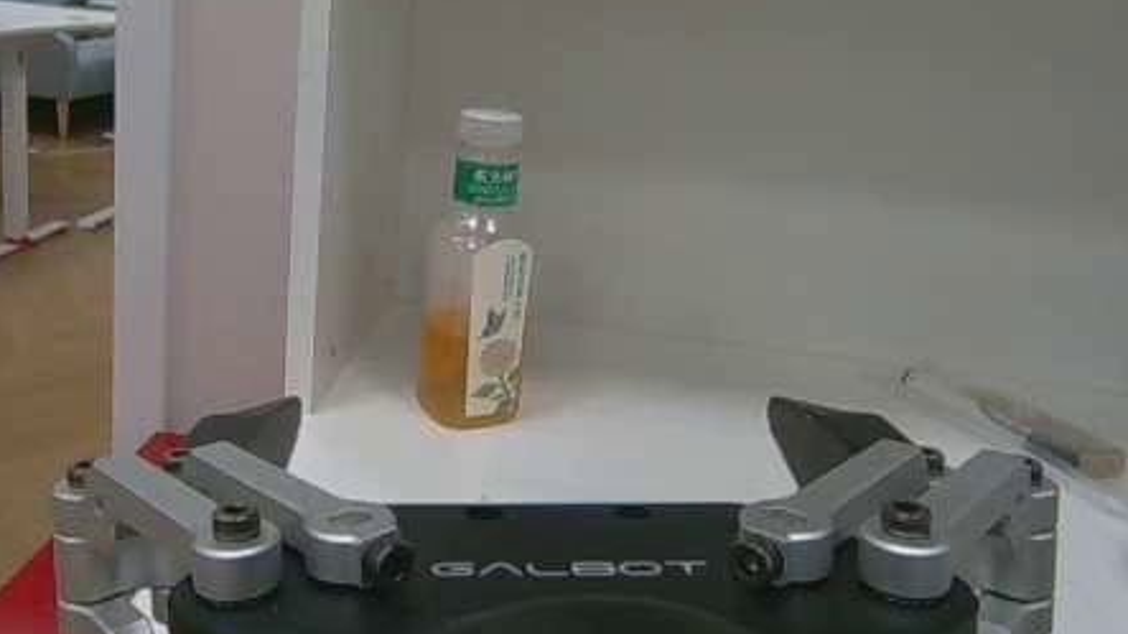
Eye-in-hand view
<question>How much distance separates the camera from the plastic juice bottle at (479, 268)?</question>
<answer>0.62 m</answer>
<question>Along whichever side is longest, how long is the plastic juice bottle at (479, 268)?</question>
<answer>0.20 m</answer>
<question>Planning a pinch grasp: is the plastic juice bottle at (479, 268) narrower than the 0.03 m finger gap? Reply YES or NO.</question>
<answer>NO</answer>
